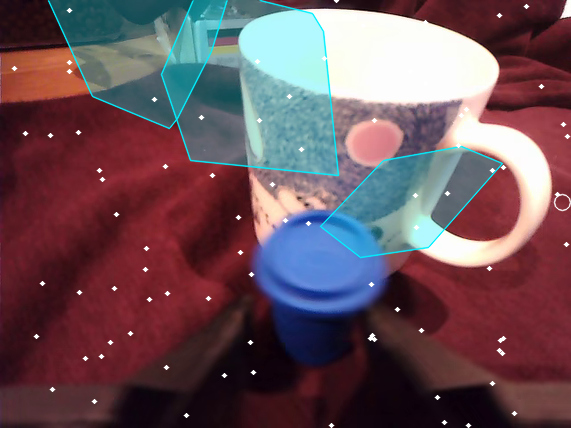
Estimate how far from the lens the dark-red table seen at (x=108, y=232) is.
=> Looks like 6.3 in.
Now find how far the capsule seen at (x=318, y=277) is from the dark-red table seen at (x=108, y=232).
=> Looks like 3.8 in.
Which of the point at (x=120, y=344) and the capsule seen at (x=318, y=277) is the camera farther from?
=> The point at (x=120, y=344) lies farther out.
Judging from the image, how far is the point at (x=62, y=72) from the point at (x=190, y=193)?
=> Somewhere around 7.4 in.
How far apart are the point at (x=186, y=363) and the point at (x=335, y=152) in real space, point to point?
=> Roughly 2.6 in.
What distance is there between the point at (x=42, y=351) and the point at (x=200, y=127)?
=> Roughly 5.9 in in a straight line.
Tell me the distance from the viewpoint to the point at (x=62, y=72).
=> 11.6 in.
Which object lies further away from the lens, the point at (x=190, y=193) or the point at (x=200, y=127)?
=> the point at (x=200, y=127)
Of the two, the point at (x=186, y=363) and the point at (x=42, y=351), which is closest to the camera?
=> It's the point at (x=186, y=363).
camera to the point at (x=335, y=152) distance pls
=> The camera is 4.4 in from the point at (x=335, y=152).
